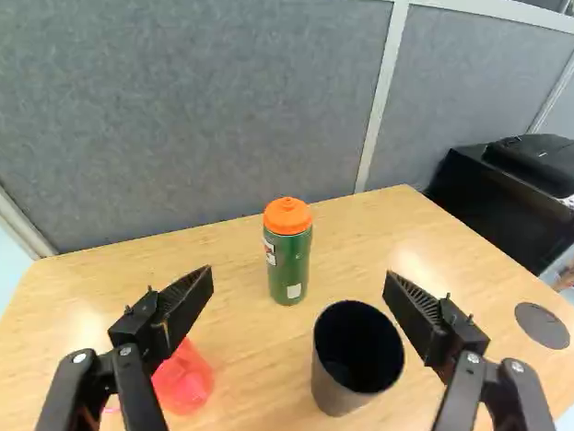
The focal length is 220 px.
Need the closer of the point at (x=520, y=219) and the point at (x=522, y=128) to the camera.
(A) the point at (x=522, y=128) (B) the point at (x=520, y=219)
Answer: B
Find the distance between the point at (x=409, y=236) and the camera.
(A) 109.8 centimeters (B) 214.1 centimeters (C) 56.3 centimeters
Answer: C
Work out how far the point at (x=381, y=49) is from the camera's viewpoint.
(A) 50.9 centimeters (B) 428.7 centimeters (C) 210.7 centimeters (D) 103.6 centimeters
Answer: A
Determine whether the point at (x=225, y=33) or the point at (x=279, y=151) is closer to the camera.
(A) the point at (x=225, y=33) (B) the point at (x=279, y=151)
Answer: A
